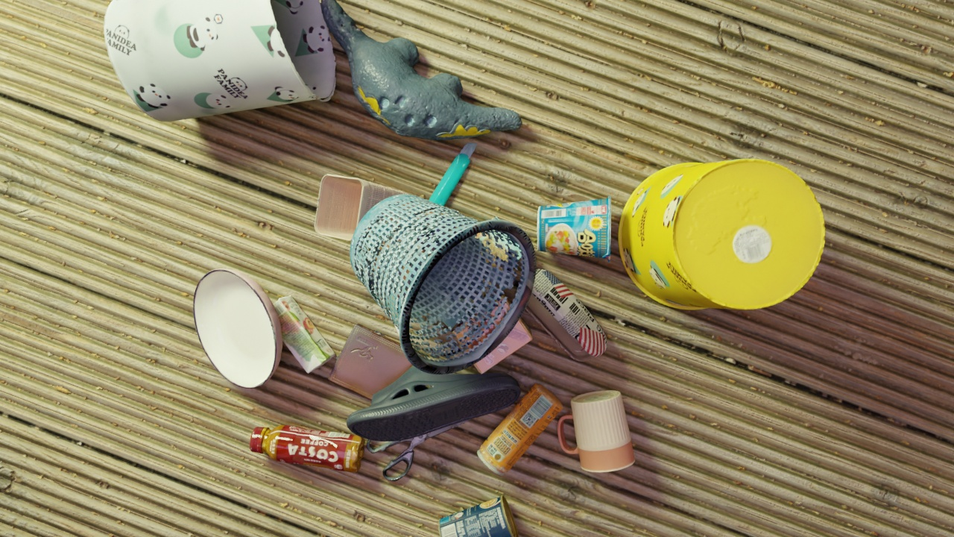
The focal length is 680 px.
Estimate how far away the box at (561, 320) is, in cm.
104.3
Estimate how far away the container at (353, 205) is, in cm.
102.8
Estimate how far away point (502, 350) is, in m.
1.01
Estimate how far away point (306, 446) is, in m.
1.06
